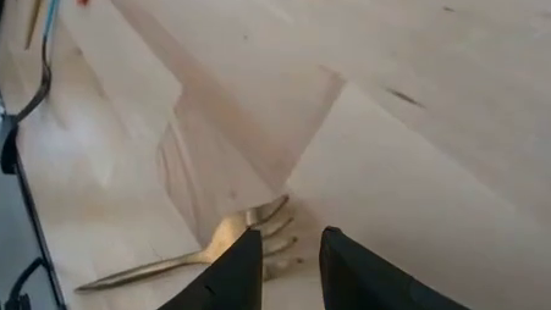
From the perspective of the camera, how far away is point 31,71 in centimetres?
36.3

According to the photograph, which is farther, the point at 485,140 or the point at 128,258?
the point at 128,258

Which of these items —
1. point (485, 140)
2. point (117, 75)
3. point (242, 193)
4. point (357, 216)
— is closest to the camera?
point (485, 140)

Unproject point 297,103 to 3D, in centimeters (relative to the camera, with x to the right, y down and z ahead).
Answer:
(0.7, -1.7, 13.4)

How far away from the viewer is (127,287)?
0.674 feet

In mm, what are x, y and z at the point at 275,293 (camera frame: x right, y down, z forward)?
(0, 47, 132)

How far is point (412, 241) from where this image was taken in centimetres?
10.3

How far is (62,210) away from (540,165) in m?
0.291

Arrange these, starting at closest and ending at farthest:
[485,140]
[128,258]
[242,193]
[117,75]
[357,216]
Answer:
1. [485,140]
2. [357,216]
3. [242,193]
4. [128,258]
5. [117,75]

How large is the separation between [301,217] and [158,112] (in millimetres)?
105

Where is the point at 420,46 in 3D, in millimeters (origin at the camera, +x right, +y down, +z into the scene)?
(38, -28, 107)

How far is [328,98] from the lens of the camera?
0.412ft

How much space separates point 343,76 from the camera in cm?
12.3

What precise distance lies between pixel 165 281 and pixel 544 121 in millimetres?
157

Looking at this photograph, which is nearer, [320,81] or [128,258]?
[320,81]

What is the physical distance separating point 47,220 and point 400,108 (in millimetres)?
298

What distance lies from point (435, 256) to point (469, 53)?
0.165 feet

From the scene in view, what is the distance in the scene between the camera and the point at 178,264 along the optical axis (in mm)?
173

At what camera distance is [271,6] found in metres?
0.147

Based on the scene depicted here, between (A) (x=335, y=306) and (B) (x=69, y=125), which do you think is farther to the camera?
(B) (x=69, y=125)

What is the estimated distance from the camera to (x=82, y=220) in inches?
10.02

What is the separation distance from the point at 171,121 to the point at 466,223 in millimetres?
137

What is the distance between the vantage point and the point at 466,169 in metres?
0.096
